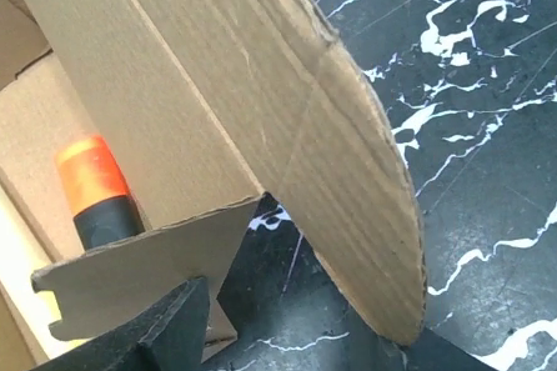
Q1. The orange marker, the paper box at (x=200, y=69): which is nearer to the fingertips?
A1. paper box

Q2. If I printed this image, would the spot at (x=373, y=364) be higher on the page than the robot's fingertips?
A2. no

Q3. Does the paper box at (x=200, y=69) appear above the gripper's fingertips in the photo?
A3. yes

